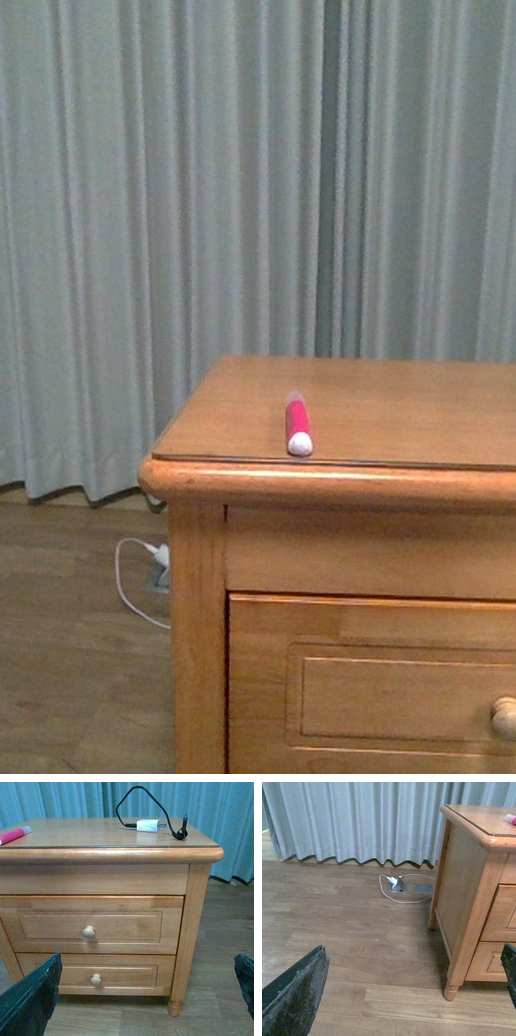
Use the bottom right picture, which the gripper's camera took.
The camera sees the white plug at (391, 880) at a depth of 1325 mm.
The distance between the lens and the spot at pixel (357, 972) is 762 mm.
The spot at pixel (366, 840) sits 1501 mm from the camera.
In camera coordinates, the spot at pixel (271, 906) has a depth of 1086 mm.
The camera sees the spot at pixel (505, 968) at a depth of 96 mm.
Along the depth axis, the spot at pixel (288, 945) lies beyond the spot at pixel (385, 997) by 193 mm.
